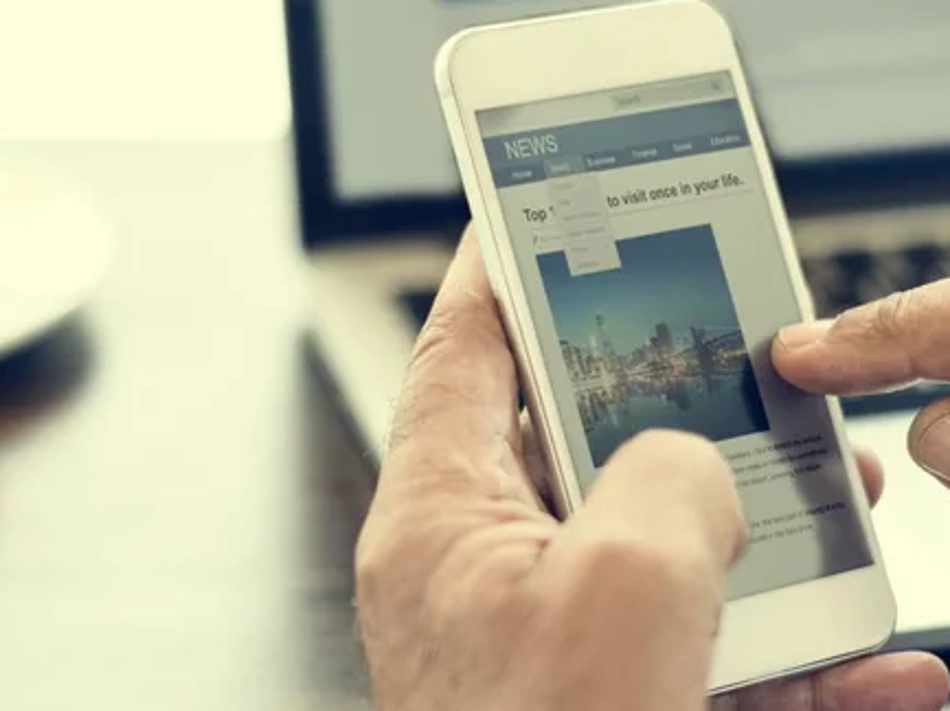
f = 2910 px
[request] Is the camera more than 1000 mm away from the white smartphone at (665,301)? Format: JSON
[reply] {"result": false}
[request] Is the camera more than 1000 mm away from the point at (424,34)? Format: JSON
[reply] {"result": false}
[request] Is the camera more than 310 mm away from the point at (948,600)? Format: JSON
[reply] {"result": true}
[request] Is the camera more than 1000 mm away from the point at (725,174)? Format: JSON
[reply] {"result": false}
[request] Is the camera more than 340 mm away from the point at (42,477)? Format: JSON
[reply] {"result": true}
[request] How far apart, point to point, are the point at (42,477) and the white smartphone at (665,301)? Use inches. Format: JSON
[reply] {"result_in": 7.1}
